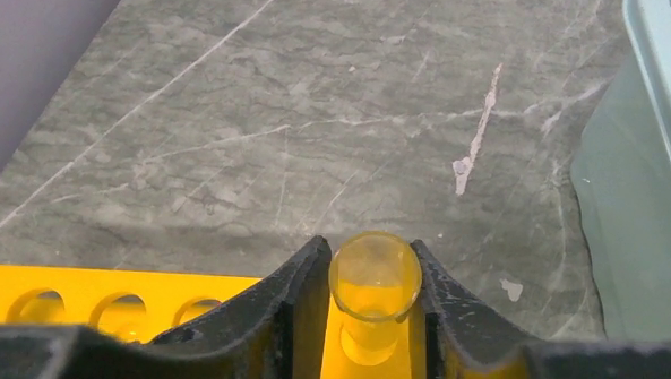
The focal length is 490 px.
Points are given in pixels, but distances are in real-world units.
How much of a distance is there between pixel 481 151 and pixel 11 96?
31.4 cm

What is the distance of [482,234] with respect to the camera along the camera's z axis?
285mm

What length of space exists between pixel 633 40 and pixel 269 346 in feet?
0.562

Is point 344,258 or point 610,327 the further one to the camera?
point 610,327

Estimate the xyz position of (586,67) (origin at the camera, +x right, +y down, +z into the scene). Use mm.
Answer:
(176, -86, 325)

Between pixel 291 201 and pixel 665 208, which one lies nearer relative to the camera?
pixel 665 208

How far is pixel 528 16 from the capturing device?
1.132 feet

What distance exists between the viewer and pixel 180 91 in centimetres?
34.3

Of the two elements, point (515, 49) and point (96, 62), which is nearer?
point (515, 49)

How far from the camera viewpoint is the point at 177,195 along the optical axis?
12.30 inches

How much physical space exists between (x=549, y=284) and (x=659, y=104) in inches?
5.60

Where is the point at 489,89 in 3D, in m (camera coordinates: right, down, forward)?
(0.105, -0.068, 0.324)

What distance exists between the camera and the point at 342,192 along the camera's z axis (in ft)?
0.996

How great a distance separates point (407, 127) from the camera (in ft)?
1.042

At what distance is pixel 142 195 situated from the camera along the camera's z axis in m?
0.315

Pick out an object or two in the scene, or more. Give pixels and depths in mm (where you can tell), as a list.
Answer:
- clear test tube (375, 291)
- yellow tube rack (57, 300): 205 mm

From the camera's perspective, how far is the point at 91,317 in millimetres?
195

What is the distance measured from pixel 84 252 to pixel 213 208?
0.255 feet
